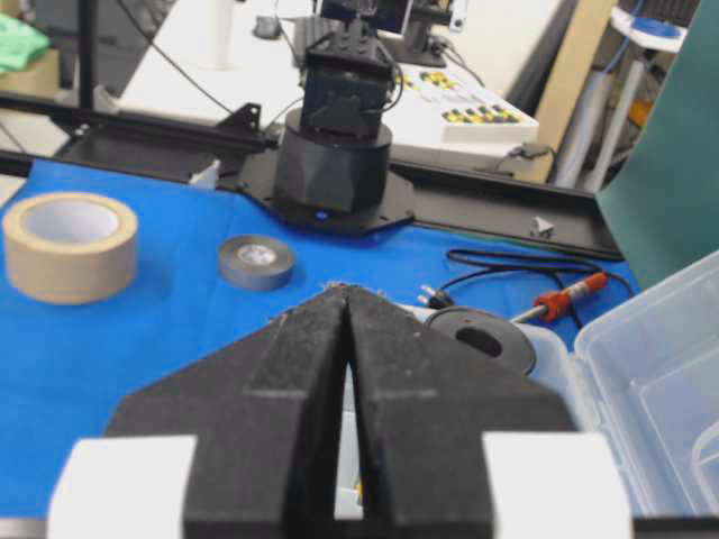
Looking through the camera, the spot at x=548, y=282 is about 71 centimeters away.
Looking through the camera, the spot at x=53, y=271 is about 57 centimeters away.
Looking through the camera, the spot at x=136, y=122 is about 94 centimeters away.
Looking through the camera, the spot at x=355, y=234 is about 73 centimeters away.
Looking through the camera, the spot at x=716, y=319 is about 47 centimeters away.
